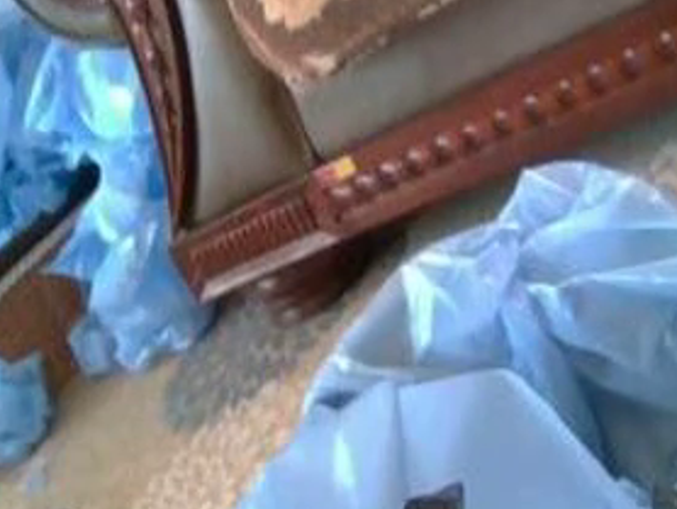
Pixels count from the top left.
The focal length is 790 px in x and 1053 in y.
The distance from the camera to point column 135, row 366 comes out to 139.9cm.
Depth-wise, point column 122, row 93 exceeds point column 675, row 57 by 64.2cm.
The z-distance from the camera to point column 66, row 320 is 160.7cm.
